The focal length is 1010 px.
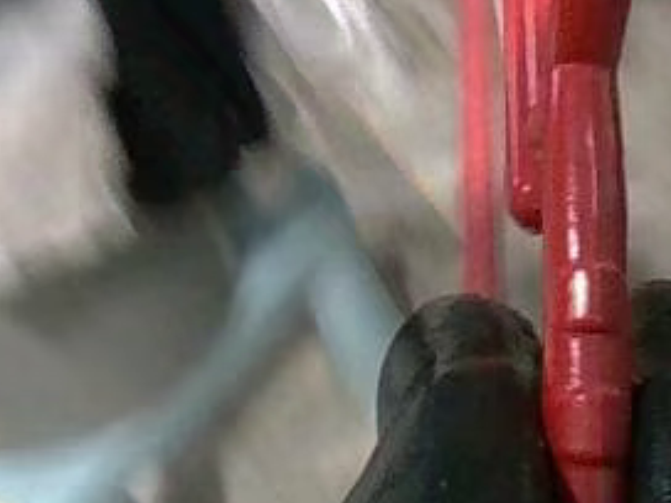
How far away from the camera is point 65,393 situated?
0.507 m

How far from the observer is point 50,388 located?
496mm

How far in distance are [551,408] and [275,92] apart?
37.8cm

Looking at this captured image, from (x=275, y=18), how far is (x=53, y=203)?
0.122 metres

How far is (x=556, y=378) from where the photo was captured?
69mm

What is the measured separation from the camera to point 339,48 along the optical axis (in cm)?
45.6

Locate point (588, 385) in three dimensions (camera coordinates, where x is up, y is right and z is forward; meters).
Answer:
(-0.009, 0.018, 0.068)

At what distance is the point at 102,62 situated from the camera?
1.164 feet

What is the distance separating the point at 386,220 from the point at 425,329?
35.29 inches

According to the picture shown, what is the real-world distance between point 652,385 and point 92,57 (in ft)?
1.008

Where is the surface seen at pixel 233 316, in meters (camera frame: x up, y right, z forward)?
(-0.039, -0.059, 0.602)

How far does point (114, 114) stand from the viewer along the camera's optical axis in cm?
36.3

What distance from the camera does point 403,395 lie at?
77 millimetres

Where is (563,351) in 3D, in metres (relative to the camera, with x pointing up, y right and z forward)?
(-0.007, 0.016, 0.069)

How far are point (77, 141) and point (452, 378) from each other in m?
0.295

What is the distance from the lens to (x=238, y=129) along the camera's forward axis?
16.19 inches

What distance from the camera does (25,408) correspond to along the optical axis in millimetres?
498

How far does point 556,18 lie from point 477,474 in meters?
0.037
